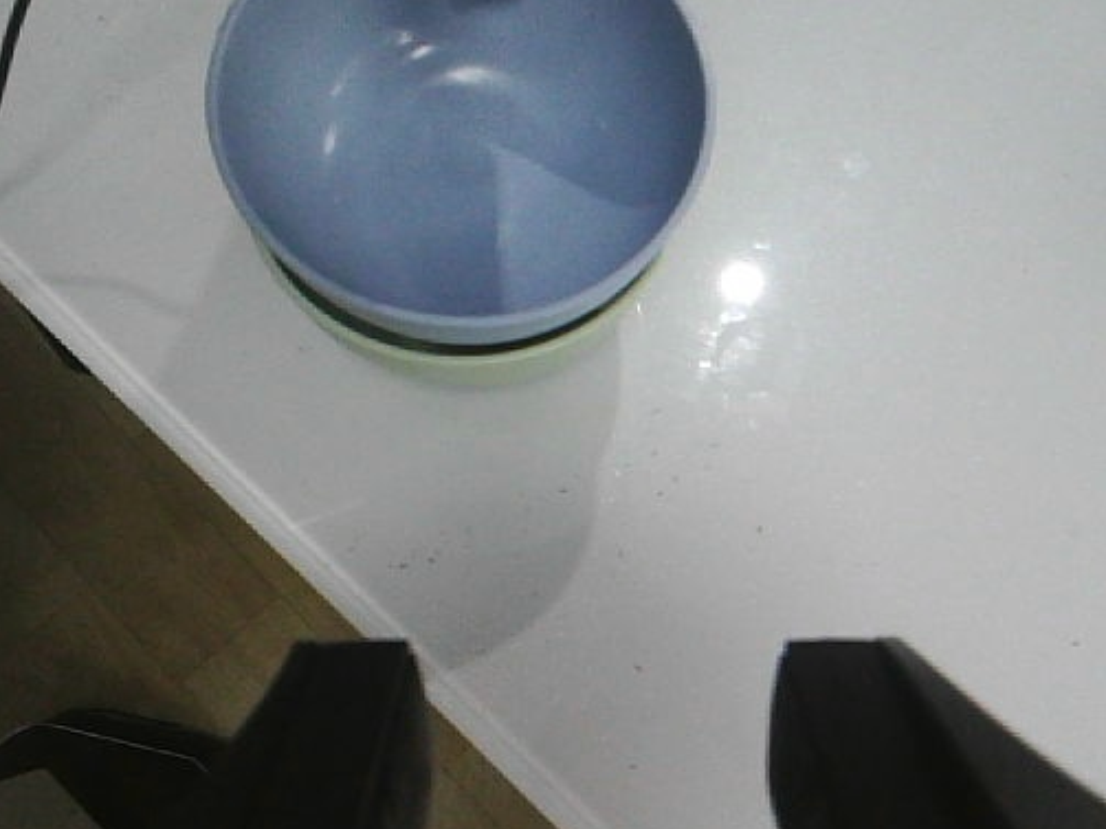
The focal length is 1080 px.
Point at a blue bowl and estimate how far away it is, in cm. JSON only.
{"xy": [465, 163], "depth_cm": 37.4}
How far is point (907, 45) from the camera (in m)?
0.44
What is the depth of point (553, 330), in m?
0.31
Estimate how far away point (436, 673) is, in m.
0.33
